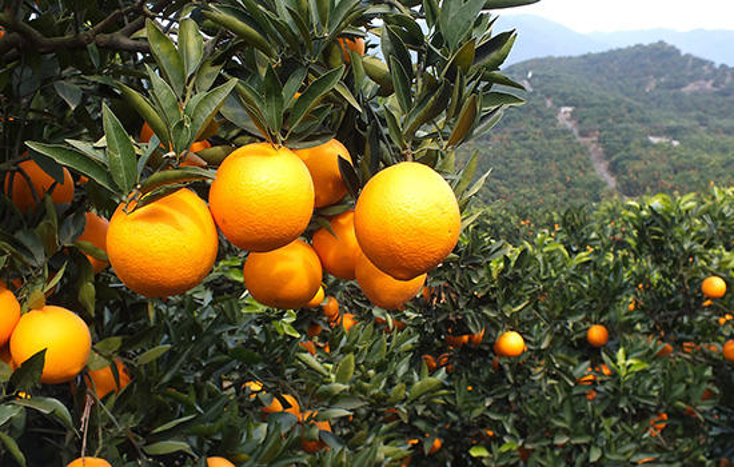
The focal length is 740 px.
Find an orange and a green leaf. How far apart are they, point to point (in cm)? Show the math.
Orange: at (407, 220), depth: about 55.2 cm
Green leaf: at (75, 162), depth: about 52.3 cm
Difference across the image: about 23.9 cm
Depth difference = 55.2 - 52.3 = 2.9 cm
Distance = sqrt(difference across the image^2 + depth difference^2) = sqrt(23.9^2 + 2.9^2) = 24.1 cm
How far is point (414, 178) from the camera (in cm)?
55.4
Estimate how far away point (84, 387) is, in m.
0.79
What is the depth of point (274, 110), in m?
0.54
